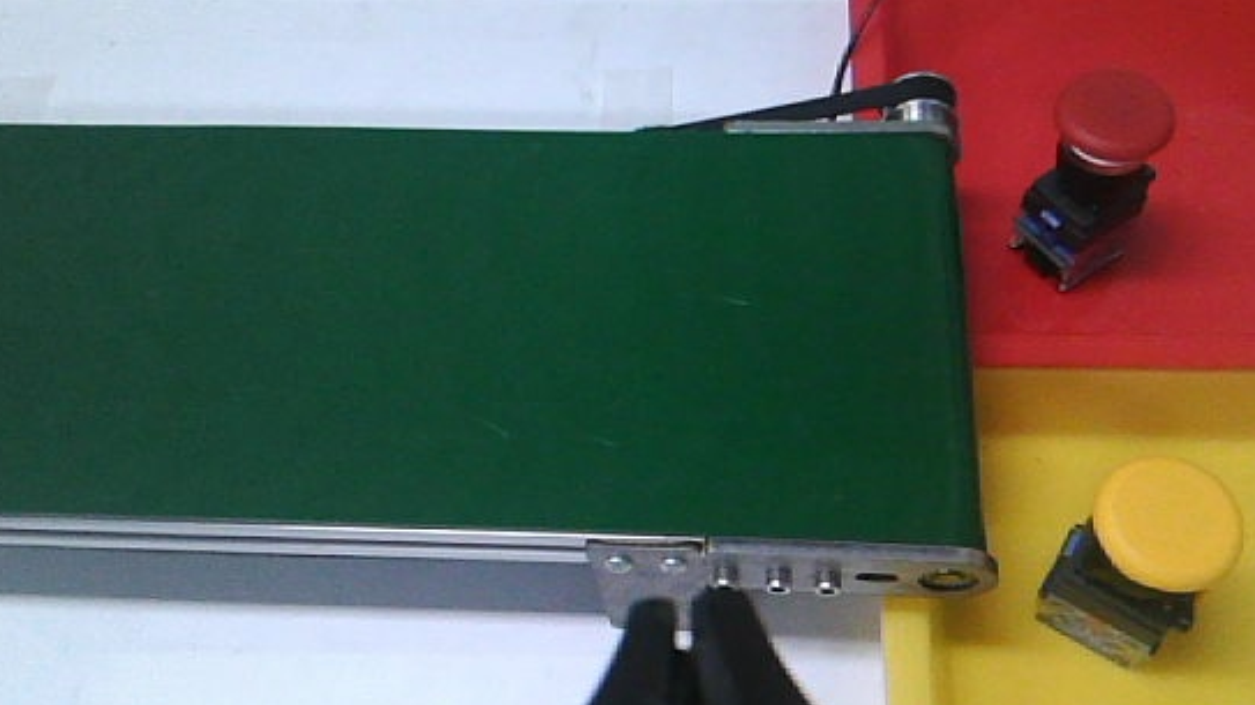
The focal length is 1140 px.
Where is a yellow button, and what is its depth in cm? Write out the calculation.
Position in the image: (1166, 518)
Edge pixels: (1094, 524), (1239, 524)
Span in pixels = 1239 − 1094 = 145 px
Real span ≈ 3.7 cm
Distance from the camera = focal length × real span / span in pixels = 1140 × 3.7 / 145 = 29.1 cm
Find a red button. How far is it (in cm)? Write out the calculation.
Position in the image: (1115, 114)
Edge pixels: (1055, 116), (1175, 116)
Span in pixels = 1175 − 1055 = 120 px
Real span ≈ 3.7 cm
Distance from the camera = focal length × real span / span in pixels = 1140 × 3.7 / 120 = 35.1 cm
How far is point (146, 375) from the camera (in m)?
0.35
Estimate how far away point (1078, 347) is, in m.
0.38
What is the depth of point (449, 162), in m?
0.39
